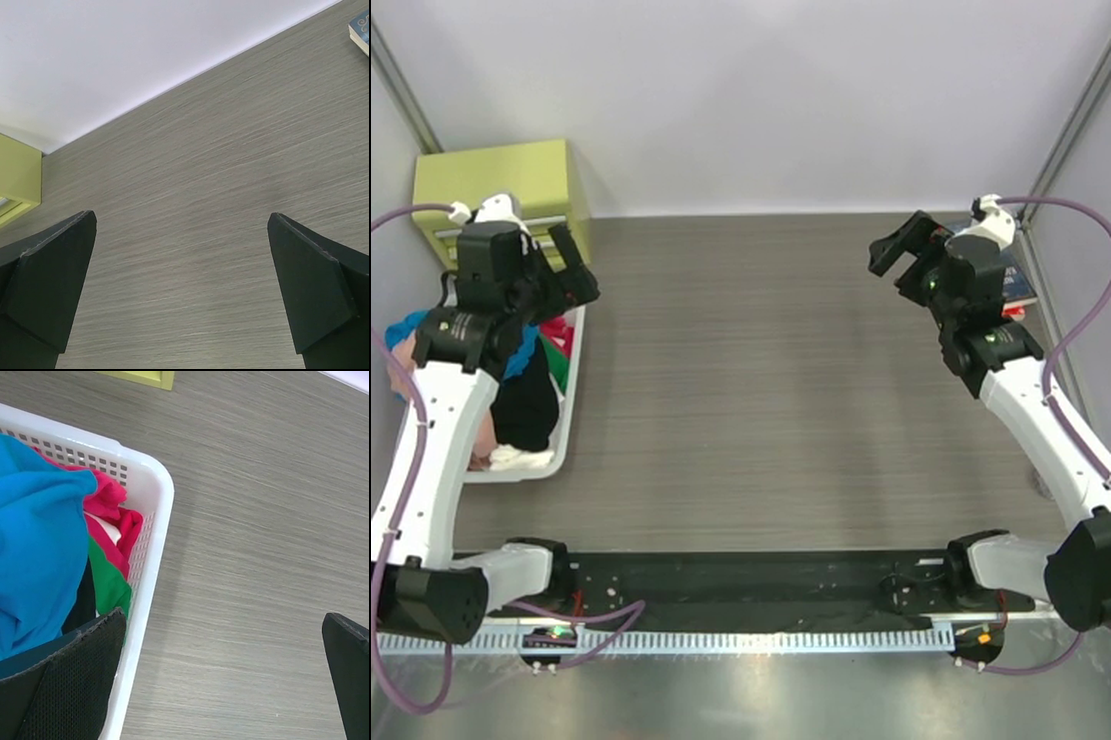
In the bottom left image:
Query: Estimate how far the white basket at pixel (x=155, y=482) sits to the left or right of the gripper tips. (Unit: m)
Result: 0.074 metres to the left.
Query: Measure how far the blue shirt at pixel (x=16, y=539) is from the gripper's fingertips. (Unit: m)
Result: 0.154 metres.
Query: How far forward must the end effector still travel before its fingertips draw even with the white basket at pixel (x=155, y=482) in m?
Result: 0.200 metres.
